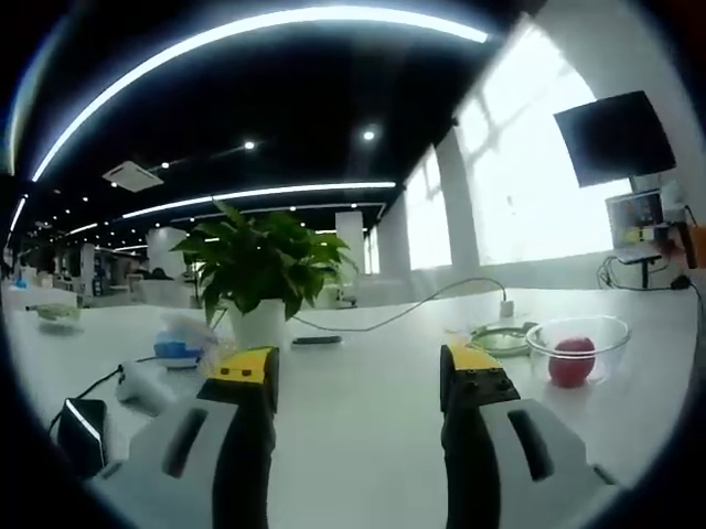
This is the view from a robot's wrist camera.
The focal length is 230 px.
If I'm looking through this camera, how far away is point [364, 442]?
Roughly 0.6 feet.

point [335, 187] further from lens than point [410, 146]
yes

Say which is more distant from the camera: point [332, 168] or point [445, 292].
It would be point [332, 168].

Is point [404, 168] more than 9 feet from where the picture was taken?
yes

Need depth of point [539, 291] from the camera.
Estimated at 2.9 feet.

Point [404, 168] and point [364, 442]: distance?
Looks like 13.9 feet.

